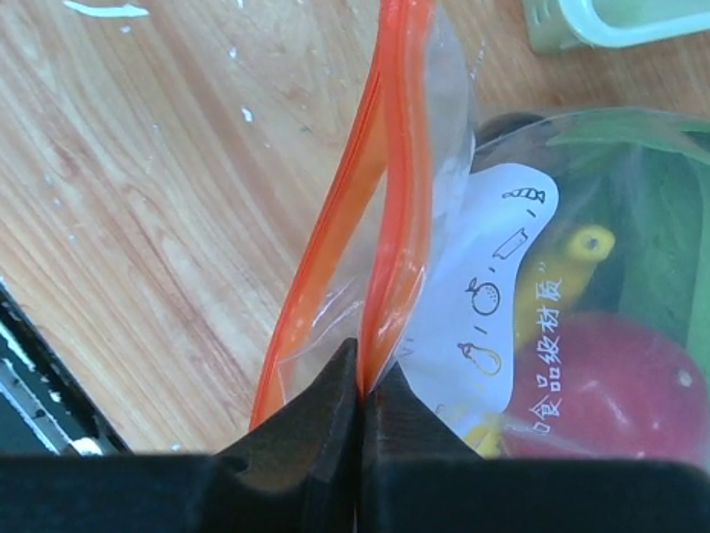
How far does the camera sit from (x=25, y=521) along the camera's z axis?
0.105 ft

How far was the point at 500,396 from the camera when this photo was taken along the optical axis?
155 mm

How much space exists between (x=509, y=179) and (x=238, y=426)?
19.6cm

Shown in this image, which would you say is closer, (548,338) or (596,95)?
(548,338)

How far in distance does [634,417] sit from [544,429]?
33 mm

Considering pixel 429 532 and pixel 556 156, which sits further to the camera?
pixel 556 156

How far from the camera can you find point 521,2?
0.259 meters

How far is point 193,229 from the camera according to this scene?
0.908ft

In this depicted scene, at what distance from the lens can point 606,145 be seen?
21.2 cm

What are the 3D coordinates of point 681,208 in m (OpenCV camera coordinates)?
(0.116, -0.021, 0.203)

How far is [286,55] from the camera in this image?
26.3 centimetres

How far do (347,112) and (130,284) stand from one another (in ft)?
0.419

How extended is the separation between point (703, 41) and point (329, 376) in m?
0.252

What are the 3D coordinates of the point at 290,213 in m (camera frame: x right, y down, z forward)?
(-0.029, -0.024, 0.276)

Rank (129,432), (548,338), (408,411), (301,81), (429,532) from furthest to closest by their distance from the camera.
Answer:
(129,432) → (301,81) → (548,338) → (408,411) → (429,532)

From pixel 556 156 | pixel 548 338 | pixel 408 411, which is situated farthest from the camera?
pixel 556 156

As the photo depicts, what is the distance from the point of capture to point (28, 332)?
287 mm

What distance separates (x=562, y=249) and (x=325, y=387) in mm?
112

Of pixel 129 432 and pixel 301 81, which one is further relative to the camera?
pixel 129 432

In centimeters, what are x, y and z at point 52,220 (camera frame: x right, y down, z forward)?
(-13.6, -2.1, 27.5)

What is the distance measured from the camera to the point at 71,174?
0.891 ft

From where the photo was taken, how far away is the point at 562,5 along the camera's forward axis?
0.594 ft

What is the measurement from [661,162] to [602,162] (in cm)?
2.2
